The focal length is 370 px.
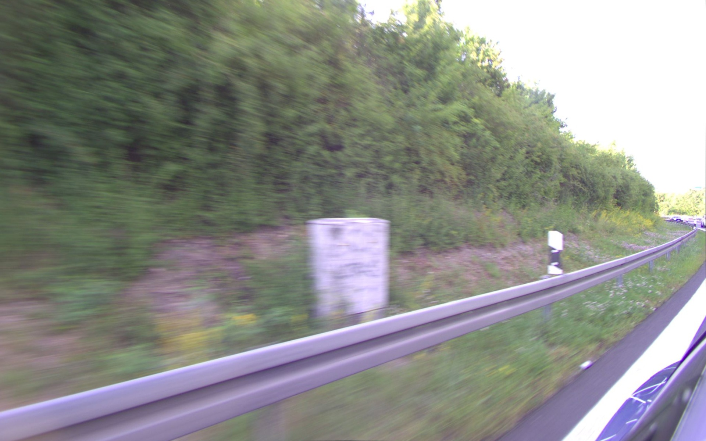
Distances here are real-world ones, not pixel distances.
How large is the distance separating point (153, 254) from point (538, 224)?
37.5 ft

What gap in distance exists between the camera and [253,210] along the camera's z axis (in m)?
6.60

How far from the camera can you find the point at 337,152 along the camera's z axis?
28.4 feet

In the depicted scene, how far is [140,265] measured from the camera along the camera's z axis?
4.79 meters

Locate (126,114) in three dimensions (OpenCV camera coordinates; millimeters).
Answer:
(-3410, -1503, 5617)

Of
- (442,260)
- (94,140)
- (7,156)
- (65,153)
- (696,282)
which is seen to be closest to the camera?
(7,156)

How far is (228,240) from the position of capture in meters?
6.04

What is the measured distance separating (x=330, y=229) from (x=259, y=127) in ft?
7.40

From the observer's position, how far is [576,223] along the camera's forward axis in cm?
1543

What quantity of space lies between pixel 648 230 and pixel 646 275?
21.1 meters

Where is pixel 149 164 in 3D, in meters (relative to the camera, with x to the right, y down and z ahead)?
(-3.30, -0.82, 6.06)

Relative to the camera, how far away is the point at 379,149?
924 centimetres

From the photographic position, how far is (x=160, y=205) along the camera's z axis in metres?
6.01

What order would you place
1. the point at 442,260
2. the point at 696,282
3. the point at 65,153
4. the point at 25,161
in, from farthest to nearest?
the point at 696,282 → the point at 442,260 → the point at 65,153 → the point at 25,161

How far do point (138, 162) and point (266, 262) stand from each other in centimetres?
285

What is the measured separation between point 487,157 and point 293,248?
10.1m

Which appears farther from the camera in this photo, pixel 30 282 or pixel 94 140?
pixel 94 140

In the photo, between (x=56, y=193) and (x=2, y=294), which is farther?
(x=56, y=193)

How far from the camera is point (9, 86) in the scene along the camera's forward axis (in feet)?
15.3

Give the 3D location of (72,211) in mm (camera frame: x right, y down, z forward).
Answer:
(-3542, -54, 4698)

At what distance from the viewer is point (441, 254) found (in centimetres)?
818

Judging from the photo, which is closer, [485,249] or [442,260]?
[442,260]

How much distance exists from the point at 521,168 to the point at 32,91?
1395 centimetres
